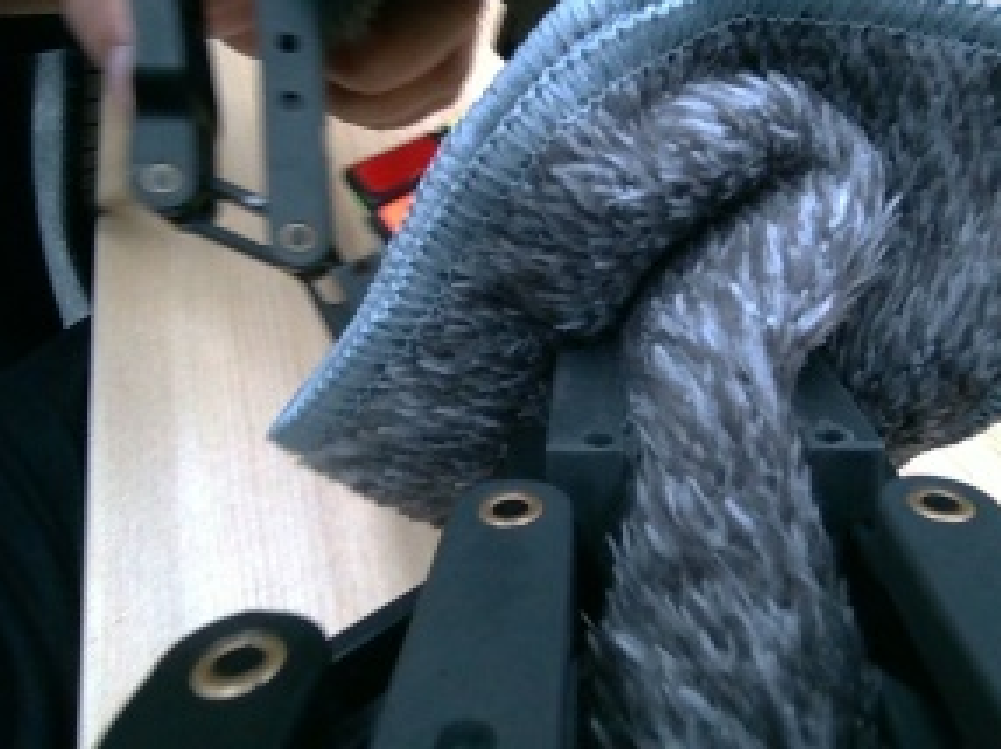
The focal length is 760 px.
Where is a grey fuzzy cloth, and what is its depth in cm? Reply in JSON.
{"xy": [792, 159], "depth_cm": 8.2}
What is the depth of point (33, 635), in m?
0.230
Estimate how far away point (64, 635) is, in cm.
23.4
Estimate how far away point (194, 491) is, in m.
0.207
